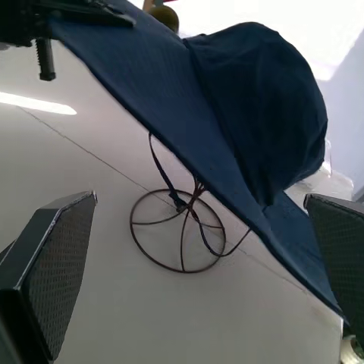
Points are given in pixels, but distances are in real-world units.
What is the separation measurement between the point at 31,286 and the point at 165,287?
345 millimetres

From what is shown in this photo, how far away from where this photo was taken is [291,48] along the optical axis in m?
0.270

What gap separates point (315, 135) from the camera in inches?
10.59

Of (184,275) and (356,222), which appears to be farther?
(184,275)

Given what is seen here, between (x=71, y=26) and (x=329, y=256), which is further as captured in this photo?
(x=71, y=26)

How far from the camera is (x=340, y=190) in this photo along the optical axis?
28.38 inches

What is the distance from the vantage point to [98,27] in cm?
24.6

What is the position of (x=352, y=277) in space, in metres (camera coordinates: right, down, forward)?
(0.045, 0.025, 0.082)

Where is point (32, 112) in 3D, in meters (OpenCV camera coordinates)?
(-0.267, -0.125, 0.514)

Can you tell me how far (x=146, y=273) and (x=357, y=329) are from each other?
33.2cm

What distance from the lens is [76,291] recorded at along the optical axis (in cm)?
8.5

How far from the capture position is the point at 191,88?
10.98 inches

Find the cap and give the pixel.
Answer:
(252,105)

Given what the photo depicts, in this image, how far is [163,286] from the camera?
1.265 feet

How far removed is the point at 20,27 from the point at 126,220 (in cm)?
28.1

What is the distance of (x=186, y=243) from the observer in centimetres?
44.3

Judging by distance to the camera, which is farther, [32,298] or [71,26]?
[71,26]

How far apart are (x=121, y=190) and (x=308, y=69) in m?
0.307
